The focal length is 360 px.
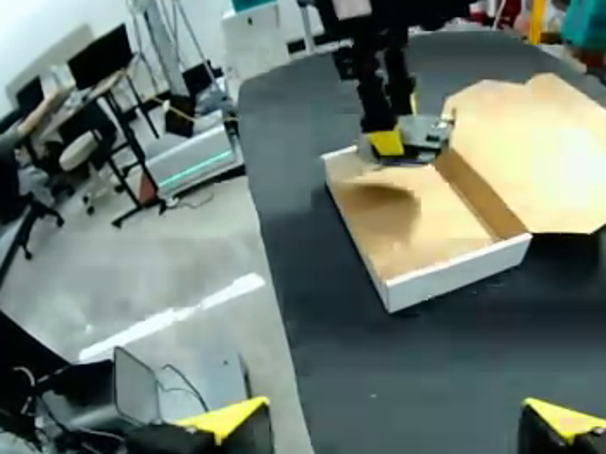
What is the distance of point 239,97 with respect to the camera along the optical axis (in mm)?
730

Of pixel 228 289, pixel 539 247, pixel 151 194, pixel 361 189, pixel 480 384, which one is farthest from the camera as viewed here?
pixel 151 194

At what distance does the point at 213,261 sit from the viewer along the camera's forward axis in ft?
4.994

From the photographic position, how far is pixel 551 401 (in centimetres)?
20.7

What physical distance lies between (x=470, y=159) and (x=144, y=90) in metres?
3.214

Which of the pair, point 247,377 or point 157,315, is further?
point 157,315

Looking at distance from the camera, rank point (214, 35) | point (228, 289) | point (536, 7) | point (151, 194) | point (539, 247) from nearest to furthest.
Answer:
point (539, 247)
point (536, 7)
point (228, 289)
point (151, 194)
point (214, 35)

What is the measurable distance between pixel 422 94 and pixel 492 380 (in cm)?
48.6

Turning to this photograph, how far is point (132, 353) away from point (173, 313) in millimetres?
251

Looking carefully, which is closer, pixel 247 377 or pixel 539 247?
pixel 539 247

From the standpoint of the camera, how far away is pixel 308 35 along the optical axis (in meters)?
2.318

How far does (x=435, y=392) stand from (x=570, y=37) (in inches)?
114.96

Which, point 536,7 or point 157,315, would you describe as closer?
point 536,7

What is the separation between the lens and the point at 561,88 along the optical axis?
33.6 centimetres

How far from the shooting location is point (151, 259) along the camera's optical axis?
1.661 m

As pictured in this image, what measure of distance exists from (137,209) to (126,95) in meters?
1.334

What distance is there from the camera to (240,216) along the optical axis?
1.668 m

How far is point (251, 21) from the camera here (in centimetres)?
256.1

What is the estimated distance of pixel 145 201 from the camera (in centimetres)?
193.8

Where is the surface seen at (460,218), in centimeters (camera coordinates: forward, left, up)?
(35.5, -16.4, 1.1)

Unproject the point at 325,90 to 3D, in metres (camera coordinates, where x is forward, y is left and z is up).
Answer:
(0.646, -0.032, 0.256)

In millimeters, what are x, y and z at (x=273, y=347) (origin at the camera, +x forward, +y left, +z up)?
(1161, 109, -396)

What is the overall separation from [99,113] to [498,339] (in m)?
2.957
